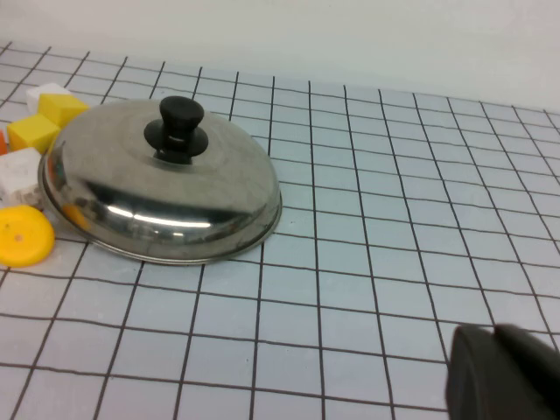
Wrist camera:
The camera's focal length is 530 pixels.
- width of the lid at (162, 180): 20.5 cm
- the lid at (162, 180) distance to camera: 43.2 cm
